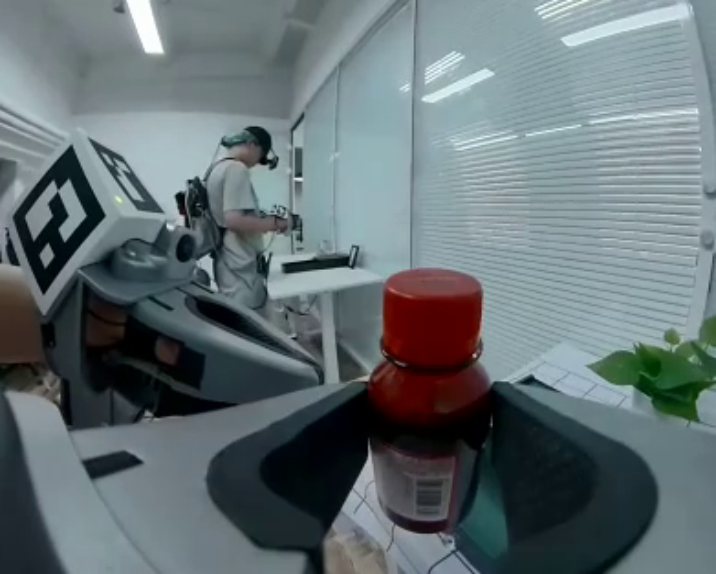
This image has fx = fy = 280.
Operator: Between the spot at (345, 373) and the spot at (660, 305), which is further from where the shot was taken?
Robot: spot at (345, 373)
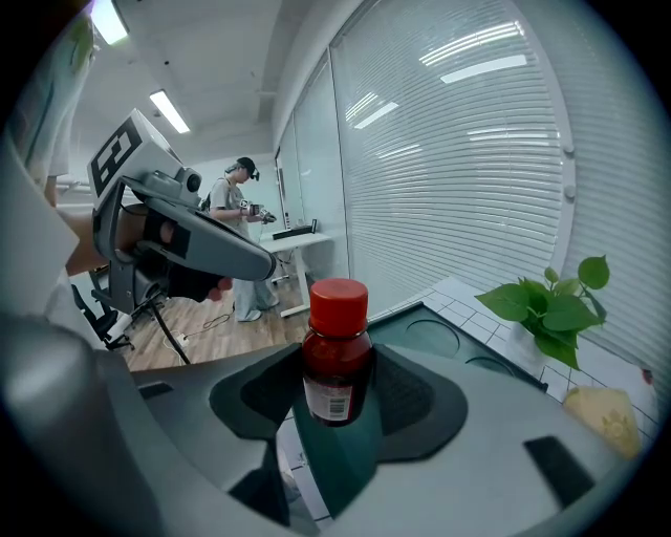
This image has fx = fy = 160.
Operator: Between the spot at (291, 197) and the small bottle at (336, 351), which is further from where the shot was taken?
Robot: spot at (291, 197)
